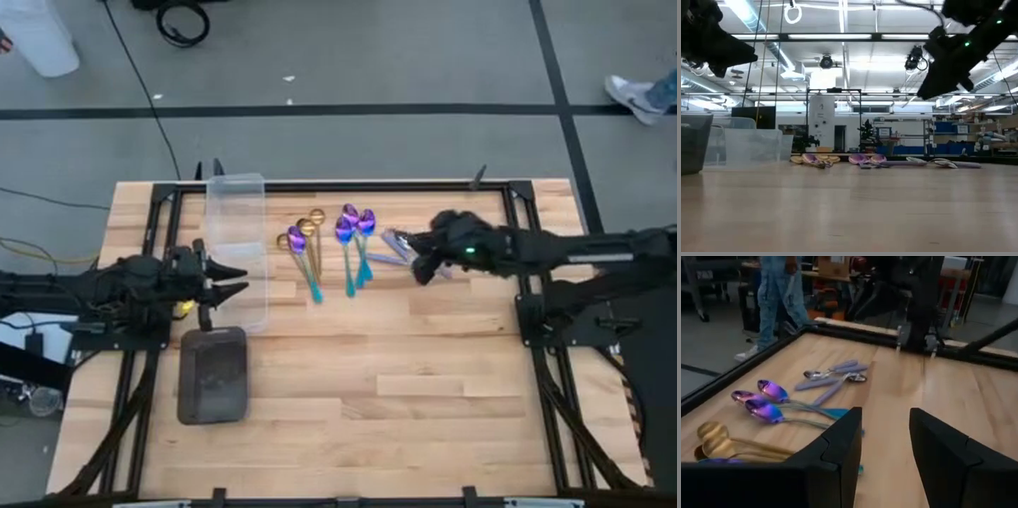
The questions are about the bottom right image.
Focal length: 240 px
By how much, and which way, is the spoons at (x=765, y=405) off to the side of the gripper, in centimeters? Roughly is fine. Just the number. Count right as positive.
-18

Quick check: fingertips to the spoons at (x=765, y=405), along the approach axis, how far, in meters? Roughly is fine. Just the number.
0.26

